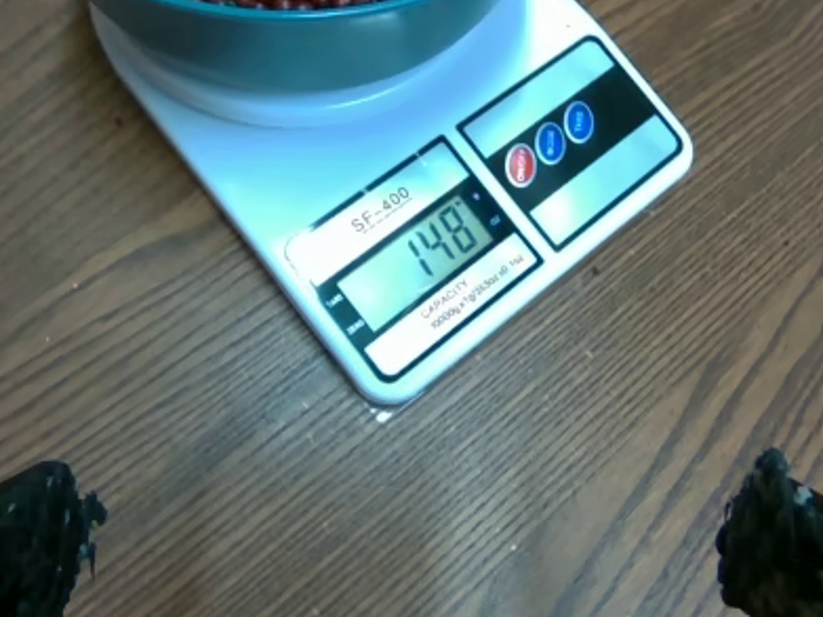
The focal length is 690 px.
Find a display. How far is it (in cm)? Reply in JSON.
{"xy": [438, 245], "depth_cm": 22.6}
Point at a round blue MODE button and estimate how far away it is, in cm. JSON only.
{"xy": [577, 112], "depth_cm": 24.6}
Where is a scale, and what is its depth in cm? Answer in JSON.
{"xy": [419, 192], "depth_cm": 22.9}
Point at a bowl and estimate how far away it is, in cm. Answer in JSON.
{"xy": [270, 51], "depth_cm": 16.9}
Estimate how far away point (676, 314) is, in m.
0.245
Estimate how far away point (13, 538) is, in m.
0.080
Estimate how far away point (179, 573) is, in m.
0.203
